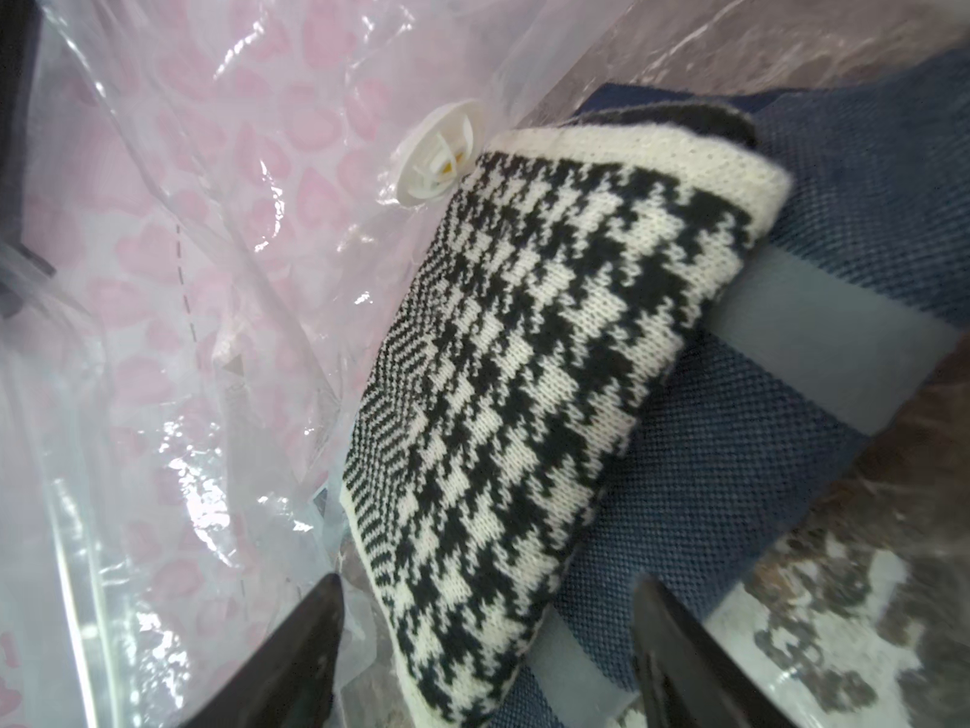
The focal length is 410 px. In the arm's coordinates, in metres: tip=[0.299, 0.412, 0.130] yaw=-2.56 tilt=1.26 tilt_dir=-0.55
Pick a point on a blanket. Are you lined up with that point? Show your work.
Blanket: pixel (536, 347)
Spot straight below the gripper: (727, 619)
Error right in the picture ≈ 0.006 m, after correcting for the viewing angle (in raw pixels, the point is left of the landing spot)
Error up in the picture ≈ 0.070 m
Picture right, in the arm's axes = (cos(yaw), sin(yaw)) = (cos(-2.56), sin(-2.56)) = (-0.836, -0.549)
Picture up, in the arm's axes = (-sin(yaw), cos(yaw)) = (0.549, -0.836)
Move = error right × picture right + error up × picture up = 0.006 × (-0.836, -0.549) + 0.070 × (0.549, -0.836) = (0.033, -0.062) m
Target = tip + move = (0.299, 0.412) + (0.033, -0.062) = (0.332, 0.350) m
Distance to move = √(0.033² + (-0.062)²) = 0.070 m
Lined up (within 0.02 m)? 0.070 ≥ 0.02, so no
